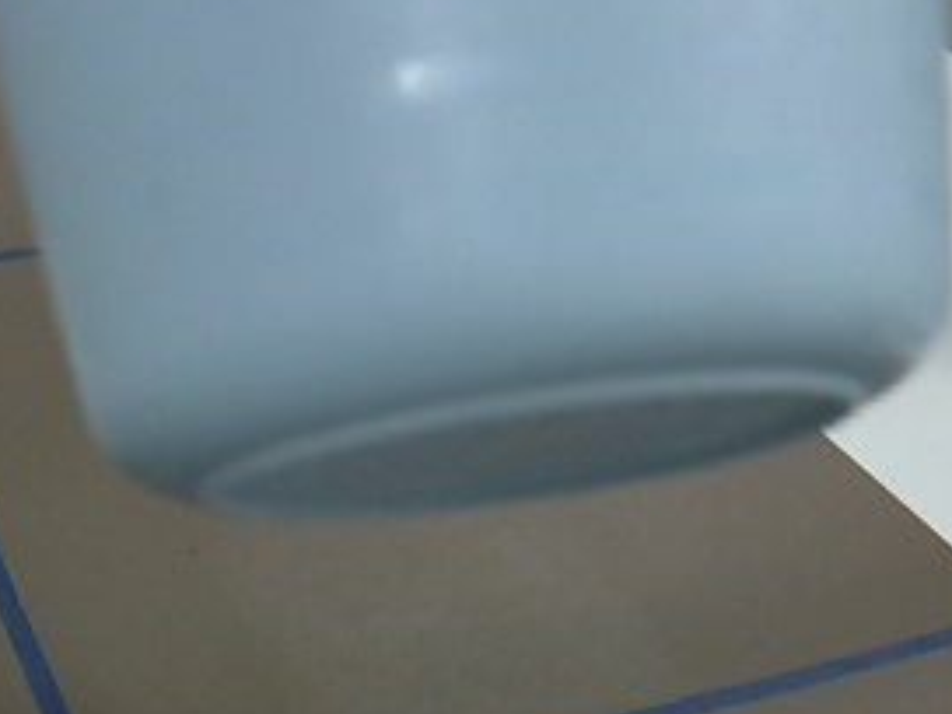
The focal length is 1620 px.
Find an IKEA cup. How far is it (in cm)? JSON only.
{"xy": [463, 36], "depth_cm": 13.2}
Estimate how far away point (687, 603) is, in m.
0.661
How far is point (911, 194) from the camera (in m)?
0.148
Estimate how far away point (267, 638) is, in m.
0.619
